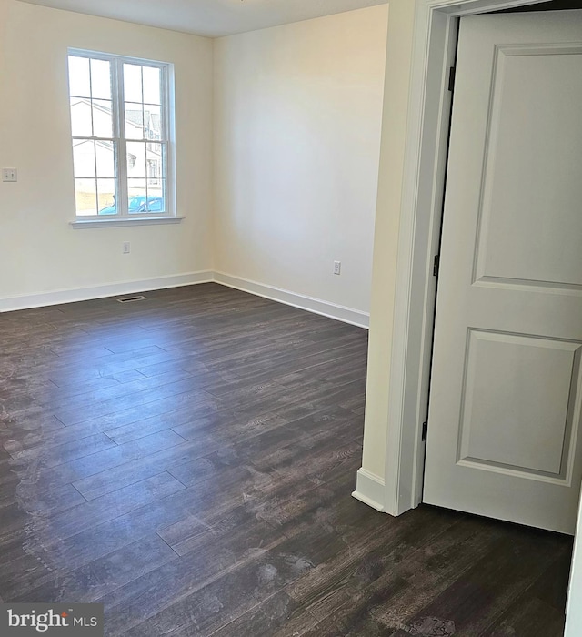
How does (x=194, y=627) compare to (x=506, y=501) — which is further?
(x=506, y=501)

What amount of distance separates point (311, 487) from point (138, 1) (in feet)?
13.5

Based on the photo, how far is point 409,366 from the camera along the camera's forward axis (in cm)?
233

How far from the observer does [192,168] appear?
6.39 metres

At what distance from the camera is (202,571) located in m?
2.07

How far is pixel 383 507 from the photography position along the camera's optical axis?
246 cm

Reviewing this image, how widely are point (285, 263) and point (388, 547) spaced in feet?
13.0

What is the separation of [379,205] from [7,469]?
6.77ft

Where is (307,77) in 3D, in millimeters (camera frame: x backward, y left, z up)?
(-5215, -151, 2161)

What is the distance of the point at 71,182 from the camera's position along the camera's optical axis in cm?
550

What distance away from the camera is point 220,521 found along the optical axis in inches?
93.0

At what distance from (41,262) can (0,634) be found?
4224mm

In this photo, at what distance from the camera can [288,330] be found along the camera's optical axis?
497 cm

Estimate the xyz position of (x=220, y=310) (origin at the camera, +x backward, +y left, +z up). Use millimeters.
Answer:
(-5566, 676, 74)

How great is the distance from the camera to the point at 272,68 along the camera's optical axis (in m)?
5.55

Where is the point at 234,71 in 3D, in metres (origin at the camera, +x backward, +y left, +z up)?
(-5.99, 0.59, 2.55)

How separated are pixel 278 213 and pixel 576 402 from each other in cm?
409

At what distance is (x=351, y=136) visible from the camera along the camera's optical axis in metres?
4.95

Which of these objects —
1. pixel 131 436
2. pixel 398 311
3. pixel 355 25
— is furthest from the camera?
pixel 355 25

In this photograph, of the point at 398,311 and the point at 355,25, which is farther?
the point at 355,25

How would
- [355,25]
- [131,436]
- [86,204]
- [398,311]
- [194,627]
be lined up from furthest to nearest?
[86,204] → [355,25] → [131,436] → [398,311] → [194,627]

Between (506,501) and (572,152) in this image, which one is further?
(506,501)

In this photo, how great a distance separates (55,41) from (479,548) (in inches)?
205
